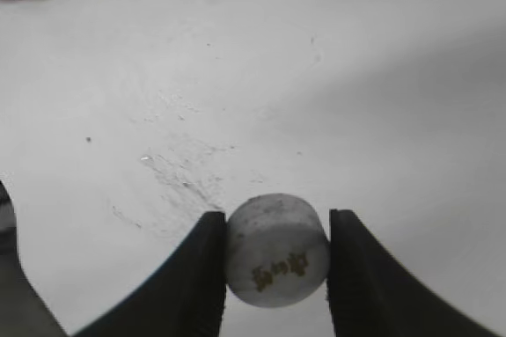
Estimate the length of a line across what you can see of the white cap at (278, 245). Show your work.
Real span ~ 3.0 cm
Edges: (278, 194), (278, 307)
Span in the image = 307 - 194 = 113 px
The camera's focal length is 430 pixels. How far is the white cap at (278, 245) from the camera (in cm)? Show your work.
Depth = focal length * real span / span in the image = 430 * 3.0 / 113 = 11.4 cm
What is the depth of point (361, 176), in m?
0.26
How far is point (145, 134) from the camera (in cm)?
25.9
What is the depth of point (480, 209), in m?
0.26
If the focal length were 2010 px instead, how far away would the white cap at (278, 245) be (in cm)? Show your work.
Depth = focal length * real span / span in the image = 2010 * 3.0 / 113 = 53.4 cm
